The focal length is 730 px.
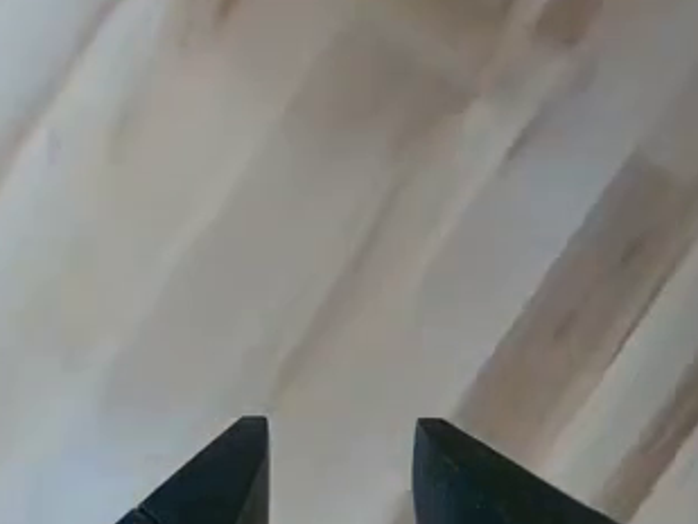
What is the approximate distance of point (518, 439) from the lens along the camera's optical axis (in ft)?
1.032

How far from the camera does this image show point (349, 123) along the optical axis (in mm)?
327

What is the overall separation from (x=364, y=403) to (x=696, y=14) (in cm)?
22.1

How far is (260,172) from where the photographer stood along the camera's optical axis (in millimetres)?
323

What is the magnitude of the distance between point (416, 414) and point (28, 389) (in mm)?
171

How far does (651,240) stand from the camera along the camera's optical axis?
32.7cm

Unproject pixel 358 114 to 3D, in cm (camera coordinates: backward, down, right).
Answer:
(-32.7, -6.4, 0.3)

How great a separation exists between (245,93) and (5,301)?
140 mm

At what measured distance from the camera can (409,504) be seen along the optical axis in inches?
12.19

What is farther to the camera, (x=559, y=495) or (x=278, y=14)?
(x=278, y=14)

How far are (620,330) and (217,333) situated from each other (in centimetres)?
17.2

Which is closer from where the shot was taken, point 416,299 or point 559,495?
point 559,495

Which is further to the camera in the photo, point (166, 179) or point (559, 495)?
point (166, 179)

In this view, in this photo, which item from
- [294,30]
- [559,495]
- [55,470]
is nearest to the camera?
[559,495]

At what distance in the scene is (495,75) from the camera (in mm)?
332

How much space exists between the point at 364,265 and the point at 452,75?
0.299 feet

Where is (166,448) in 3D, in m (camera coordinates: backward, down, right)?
(-0.308, 0.081, -0.080)

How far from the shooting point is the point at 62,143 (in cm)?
32.0

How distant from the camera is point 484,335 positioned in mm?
319

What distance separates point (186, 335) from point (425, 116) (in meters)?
0.141

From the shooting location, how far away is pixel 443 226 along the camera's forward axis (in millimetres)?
324

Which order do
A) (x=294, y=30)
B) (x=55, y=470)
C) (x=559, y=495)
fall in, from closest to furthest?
1. (x=559, y=495)
2. (x=55, y=470)
3. (x=294, y=30)

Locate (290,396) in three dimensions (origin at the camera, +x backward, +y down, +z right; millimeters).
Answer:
(-313, 58, -26)
